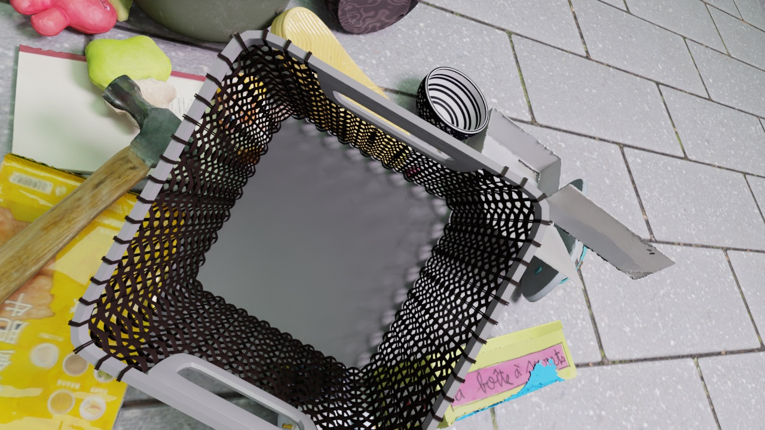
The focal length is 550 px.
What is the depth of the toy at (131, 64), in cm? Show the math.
Opposite edges: (84, 49), (170, 76)
Physical size ≈ 10.0 cm
Size in pixels = √((170 - 84)² + (76 - 49)²) = 90 px
Distance = focal length × physical size / size in pixels = 550 × 10.0 / 90 = 61.1 cm
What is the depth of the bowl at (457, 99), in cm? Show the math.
Opposite edges: (420, 83), (488, 122)
Physical size ≈ 12.4 cm
Size in pixels = √((488 - 420)² + (122 - 83)²) = 78 px
Distance = focal length × physical size / size in pixels = 550 × 12.4 / 78 = 87.4 cm
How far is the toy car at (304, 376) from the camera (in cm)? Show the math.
Opposite edges: (258, 386), (348, 375)
Physical size ≈ 9.7 cm
Size in pixels = √((348 - 258)² + (386 - 375)²) = 91 px
Distance = focal length × physical size / size in pixels = 550 × 9.7 / 91 = 58.6 cm
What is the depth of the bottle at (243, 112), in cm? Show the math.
Opposite edges: (243, 71), (251, 165)
Physical size ≈ 11.6 cm
Size in pixels = √((251 - 243)² + (165 - 71)²) = 94 px
Distance = focal length × physical size / size in pixels = 550 × 11.6 / 94 = 67.9 cm
